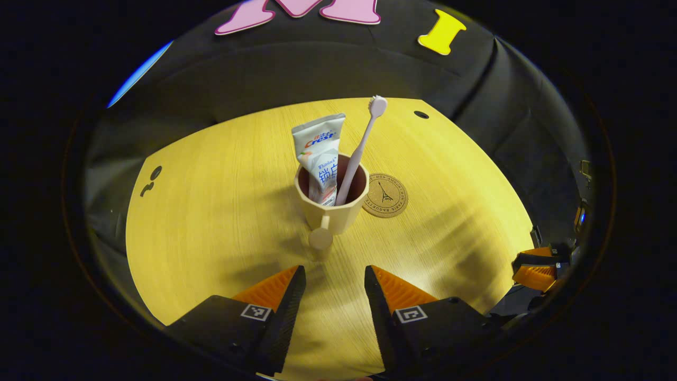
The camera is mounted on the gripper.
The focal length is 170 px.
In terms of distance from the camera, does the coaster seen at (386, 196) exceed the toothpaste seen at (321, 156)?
yes
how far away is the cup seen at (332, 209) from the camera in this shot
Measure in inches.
about 6.2 inches
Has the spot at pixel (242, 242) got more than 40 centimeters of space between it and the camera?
no
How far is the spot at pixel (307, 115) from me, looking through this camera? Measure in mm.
about 399 millimeters
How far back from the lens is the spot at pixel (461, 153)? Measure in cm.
about 37.9 centimeters
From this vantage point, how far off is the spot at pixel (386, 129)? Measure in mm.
about 390 millimeters
